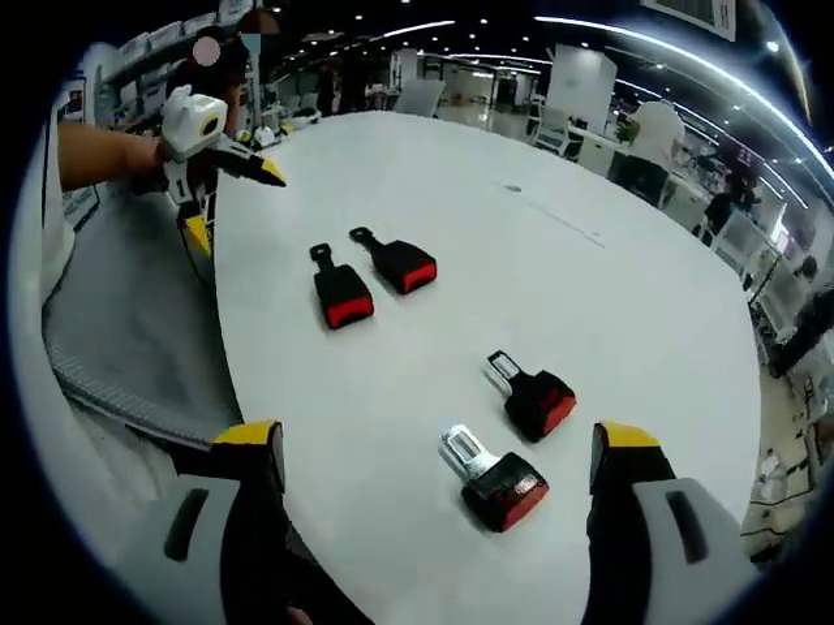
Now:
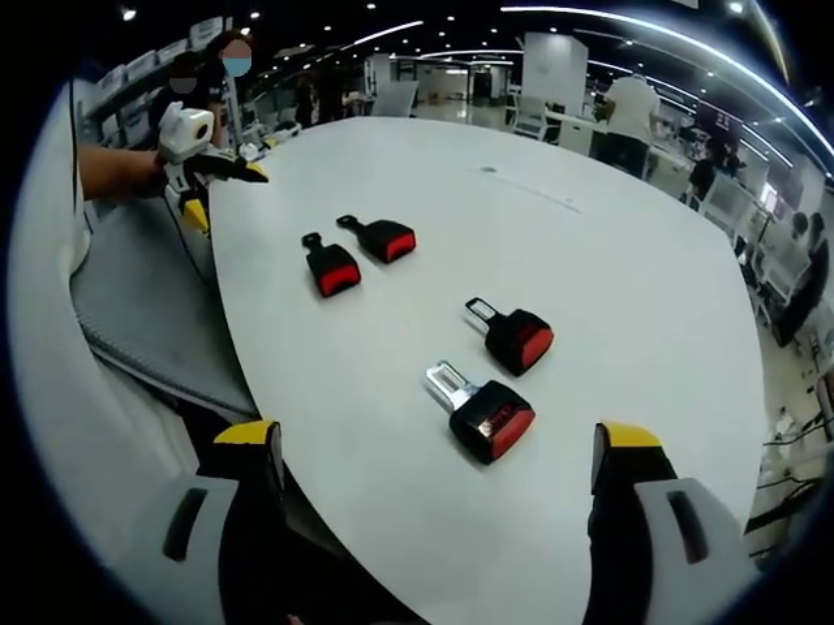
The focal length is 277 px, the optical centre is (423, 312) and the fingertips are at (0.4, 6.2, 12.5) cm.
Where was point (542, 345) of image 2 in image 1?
[563, 413]
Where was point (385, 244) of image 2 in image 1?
[402, 273]
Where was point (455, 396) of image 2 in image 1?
[471, 464]
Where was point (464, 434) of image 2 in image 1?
[476, 503]
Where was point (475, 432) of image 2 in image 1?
[487, 502]
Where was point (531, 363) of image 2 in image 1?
[549, 430]
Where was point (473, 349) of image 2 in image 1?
[491, 409]
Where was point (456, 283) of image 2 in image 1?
[475, 322]
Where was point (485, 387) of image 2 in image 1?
[503, 460]
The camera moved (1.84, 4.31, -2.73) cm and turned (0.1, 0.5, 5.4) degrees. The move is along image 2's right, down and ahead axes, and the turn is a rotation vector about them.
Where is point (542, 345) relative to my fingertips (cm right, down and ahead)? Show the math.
In image 1: (563, 413)
Lens distortion: too large to triangulate
Depth ~ 23.7 cm
Right of the camera ~ 10.9 cm
Down from the camera ~ 3.1 cm
From the fingertips = (right, down, depth) - fingertips = (10.9, 3.1, 23.7) - (0.4, 6.2, 12.5) = (10.5, -3.1, 11.2) cm
Between the fingers? no
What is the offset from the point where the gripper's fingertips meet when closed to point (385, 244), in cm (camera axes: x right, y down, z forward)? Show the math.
In image 1: (402, 273)
Lens distortion: small
Corrected for the turn = (402, 273) rotated by (-0.1, -0.5, -5.4) degrees = (396, 276)
Parallax in y = 276 - 244 = 32 px
Pixels from centre = 276 - 312 = -36 px
Depth = (focal length * move down - pixels from centre * move ahead) / parallax = (277 * 4.31 - (-36) * (-2.73)) / 32 = (1193.87 - 98.28) / 32 = 1095.59 / 32 = 34.2 cm
Right of the camera ~ -4.9 cm
Down from the camera ~ -8.7 cm
From the fingertips = (right, down, depth) - fingertips = (-4.9, -8.7, 34.2) - (0.4, 6.2, 12.5) = (-5.3, -14.9, 21.7) cm
Between the fingers? no
